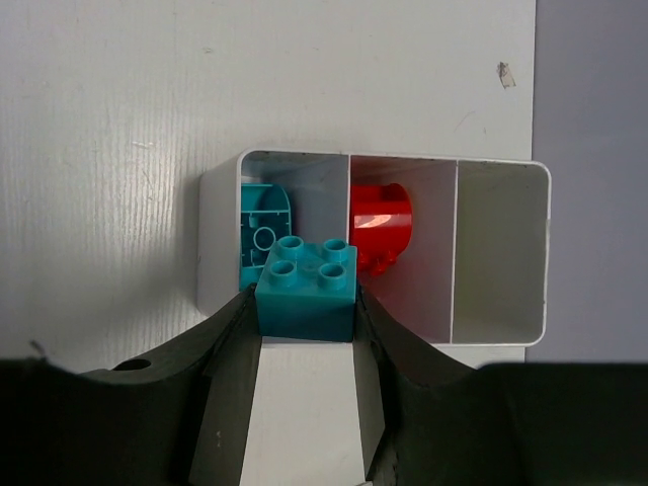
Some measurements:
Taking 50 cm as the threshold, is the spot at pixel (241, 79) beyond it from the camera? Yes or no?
no

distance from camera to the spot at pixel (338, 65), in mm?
roughly 293 mm

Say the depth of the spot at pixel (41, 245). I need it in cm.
roughly 20.0 cm

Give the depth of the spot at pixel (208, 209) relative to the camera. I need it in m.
roughly 0.224 m

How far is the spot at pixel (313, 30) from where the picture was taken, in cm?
roughly 28.0 cm

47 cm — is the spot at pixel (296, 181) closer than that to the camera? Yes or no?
yes

